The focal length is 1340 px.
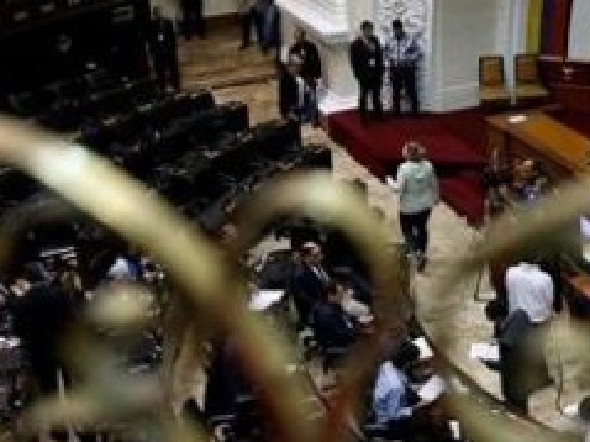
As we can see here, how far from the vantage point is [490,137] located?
496 inches

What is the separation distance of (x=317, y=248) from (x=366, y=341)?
8.73 meters

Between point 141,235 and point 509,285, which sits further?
point 509,285

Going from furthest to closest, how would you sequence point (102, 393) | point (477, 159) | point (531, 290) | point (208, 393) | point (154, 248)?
point (477, 159) > point (531, 290) > point (208, 393) > point (102, 393) > point (154, 248)

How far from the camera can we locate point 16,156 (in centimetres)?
117

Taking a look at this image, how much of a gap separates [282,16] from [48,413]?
623 inches

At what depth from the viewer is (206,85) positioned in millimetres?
17592

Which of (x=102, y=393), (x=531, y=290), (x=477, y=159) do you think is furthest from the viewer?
(x=477, y=159)

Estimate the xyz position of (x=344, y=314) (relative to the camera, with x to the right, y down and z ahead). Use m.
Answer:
(0.33, 0.62, 8.96)

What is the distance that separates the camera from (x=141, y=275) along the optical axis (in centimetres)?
936

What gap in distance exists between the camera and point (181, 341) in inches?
48.2

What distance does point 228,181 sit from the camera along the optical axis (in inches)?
482

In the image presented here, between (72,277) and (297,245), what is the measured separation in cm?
196

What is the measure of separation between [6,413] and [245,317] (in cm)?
723

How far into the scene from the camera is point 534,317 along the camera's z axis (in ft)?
29.0

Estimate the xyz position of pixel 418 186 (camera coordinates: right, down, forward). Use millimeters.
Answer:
(1007, -284, 10958)

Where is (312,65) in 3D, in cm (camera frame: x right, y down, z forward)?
(21, -181, 1580)

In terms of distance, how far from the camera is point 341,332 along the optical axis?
860 cm

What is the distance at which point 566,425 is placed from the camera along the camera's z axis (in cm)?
837

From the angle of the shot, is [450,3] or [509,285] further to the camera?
[450,3]

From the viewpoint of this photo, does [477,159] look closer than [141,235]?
No

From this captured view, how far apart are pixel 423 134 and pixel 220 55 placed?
521 centimetres

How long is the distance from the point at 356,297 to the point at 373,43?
19.8 feet
